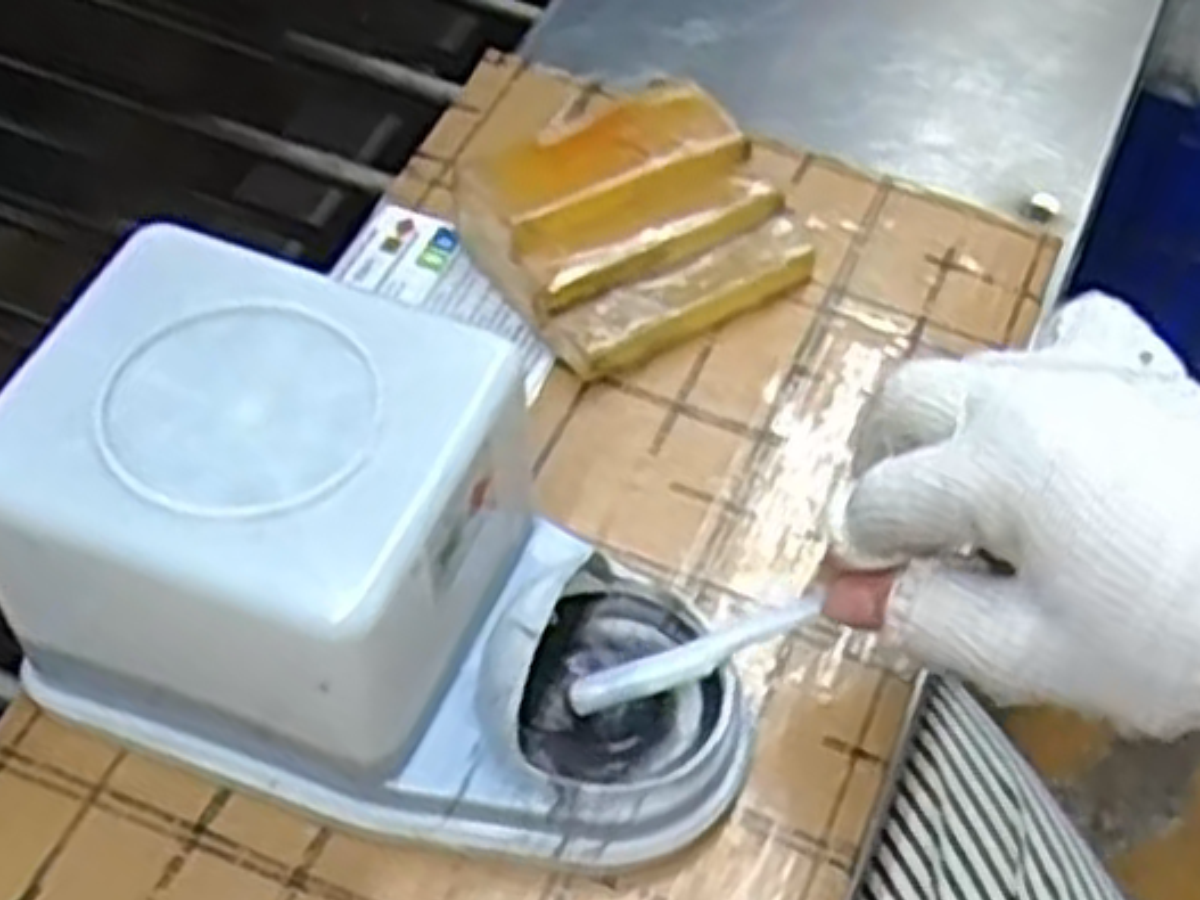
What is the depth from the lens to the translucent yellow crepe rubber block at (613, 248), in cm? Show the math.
Edge pixels: (480, 269), (748, 138)
Actual size across the line of sight ≈ 10.2 cm
Size in the image = √((748 - 480)² + (269 - 138)²) = 298 px
Focal length ≈ 1540 px
Depth = focal length × actual size / size in the image = 1540 × 10.2 / 298 = 52.7 cm
